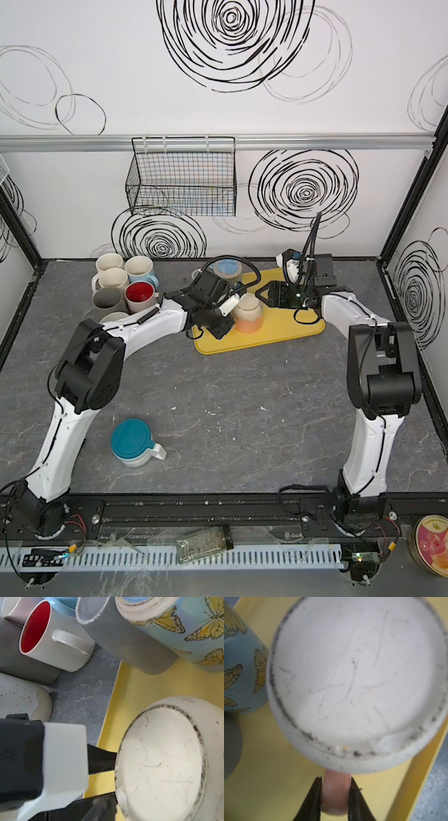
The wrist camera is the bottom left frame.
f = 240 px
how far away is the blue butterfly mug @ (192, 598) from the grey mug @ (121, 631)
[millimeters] 95
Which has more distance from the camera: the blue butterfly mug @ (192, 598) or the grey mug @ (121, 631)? grey mug
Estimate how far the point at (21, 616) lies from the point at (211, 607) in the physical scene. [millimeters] 344
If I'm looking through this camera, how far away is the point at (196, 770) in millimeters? 124
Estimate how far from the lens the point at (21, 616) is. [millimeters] 416
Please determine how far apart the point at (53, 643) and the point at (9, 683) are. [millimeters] 98
